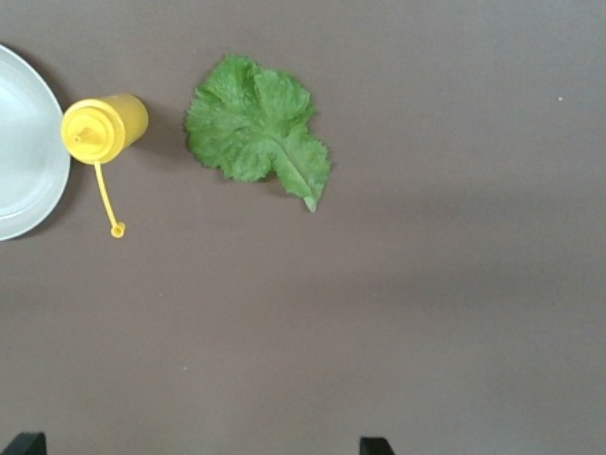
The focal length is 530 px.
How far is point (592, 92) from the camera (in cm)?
52.0
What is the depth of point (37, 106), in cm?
50.9
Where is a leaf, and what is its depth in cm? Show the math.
Location: (249, 112)
Endpoints: (193, 99), (327, 153)
Size in pixels = √((327 − 193)² + (153 − 99)²) = 144 px
Actual size ≈ 14.1 cm
Depth = focal length × actual size / size in pixels = 530 × 14.1 / 144 = 51.9 cm
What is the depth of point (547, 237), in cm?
56.9
